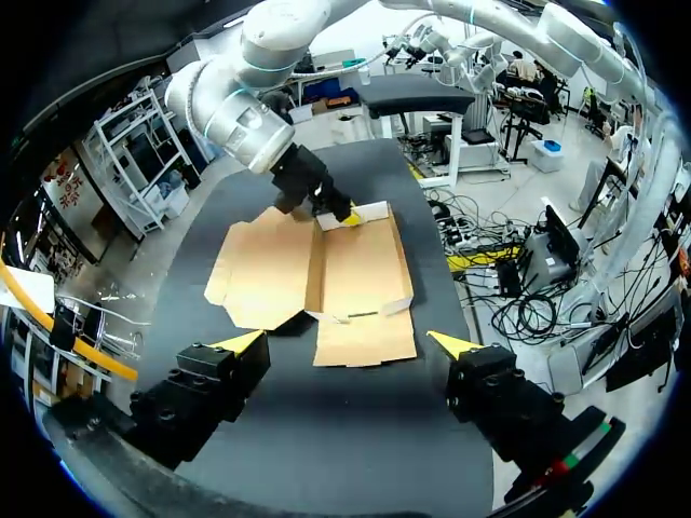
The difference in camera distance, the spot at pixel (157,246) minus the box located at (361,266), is 166.9 centimeters.
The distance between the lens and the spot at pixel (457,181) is 165.4 centimeters.
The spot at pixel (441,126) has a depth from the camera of 175.3 centimeters.
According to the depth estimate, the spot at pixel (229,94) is 23.5 centimeters from the camera.
